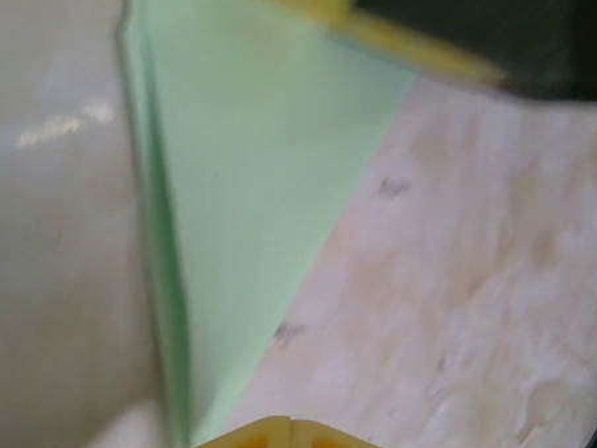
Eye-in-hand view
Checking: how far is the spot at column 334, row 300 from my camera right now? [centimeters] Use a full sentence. The estimated depth of the spot at column 334, row 300 from the camera is 13.9 centimetres.
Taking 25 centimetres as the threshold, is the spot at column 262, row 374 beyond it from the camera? No.
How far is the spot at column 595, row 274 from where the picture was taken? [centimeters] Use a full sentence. The depth at the spot at column 595, row 274 is 28.7 centimetres.
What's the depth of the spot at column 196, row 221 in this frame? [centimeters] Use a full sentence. Seen from the camera, the spot at column 196, row 221 lies at a depth of 10.7 centimetres.
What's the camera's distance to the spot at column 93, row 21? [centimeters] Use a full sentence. The depth of the spot at column 93, row 21 is 9.0 centimetres.
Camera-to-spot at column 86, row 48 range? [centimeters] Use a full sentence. The spot at column 86, row 48 appears at a camera distance of 8.9 centimetres.
